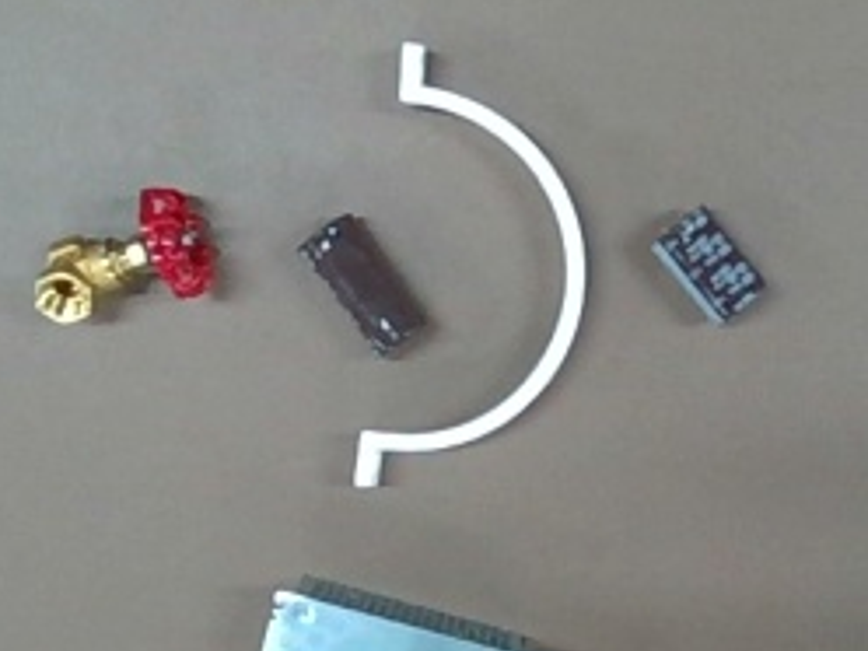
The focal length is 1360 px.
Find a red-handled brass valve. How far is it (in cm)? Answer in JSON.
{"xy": [176, 253], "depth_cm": 58.5}
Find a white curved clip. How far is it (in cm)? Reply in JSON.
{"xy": [418, 92], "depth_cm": 59.2}
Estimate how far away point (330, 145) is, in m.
0.619
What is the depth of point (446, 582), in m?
0.645
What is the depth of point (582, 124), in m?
0.615
